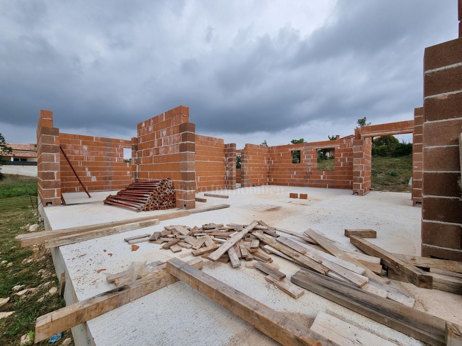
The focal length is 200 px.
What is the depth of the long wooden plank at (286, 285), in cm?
196.2
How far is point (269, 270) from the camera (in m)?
2.24
